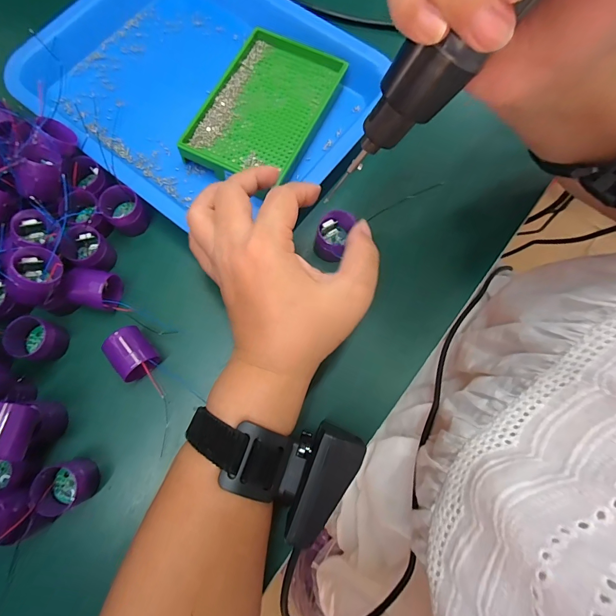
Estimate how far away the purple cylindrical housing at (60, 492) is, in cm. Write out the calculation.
Opposite edges: (30, 505), (97, 466)
Real size ≈ 5.2 cm
Size in pixels = √((97 − 30)² + (505 − 466)²) = 78 px
Focal length ≈ 350 px
Depth = focal length × real size ÷ size in pixels = 350 × 5.2 ÷ 78 = 23.3 cm
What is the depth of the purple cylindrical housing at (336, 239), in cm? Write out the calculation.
Opposite edges: (343, 210), (322, 260)
Real size ≈ 4.2 cm
Size in pixels = √((343 − 322)² + (260 − 210)²) = 54 px
Depth = focal length × real size ÷ size in pixels = 350 × 4.2 ÷ 54 = 27.2 cm
